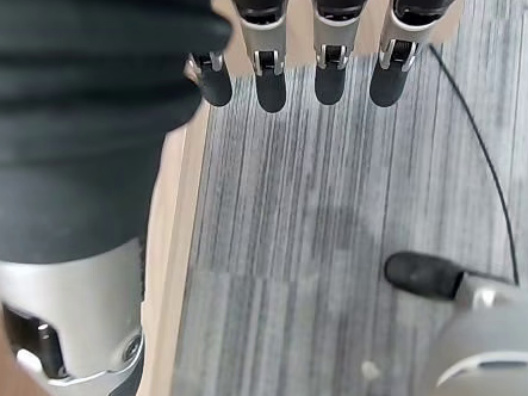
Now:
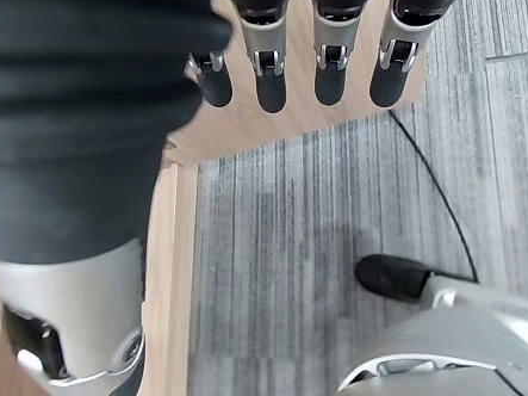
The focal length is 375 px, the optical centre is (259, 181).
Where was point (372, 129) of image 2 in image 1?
hidden
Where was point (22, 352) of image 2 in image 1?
on the gripper
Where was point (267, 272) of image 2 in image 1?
[269, 200]
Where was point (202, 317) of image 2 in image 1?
[200, 236]
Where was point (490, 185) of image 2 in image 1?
[505, 136]
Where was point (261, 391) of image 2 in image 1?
[250, 309]
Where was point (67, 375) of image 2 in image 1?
on the gripper
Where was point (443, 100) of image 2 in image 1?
[474, 45]
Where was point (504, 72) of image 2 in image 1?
out of view
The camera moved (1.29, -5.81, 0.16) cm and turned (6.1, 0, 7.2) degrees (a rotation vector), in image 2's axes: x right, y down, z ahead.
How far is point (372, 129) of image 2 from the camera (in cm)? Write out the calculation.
Match in image 1: hidden, so can't triangulate
Depth by eye ≈ 64.1 cm
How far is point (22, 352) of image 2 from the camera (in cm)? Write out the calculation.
Match in image 1: it moves with the camera, so can't triangulate
Depth by eye ≈ 6.8 cm
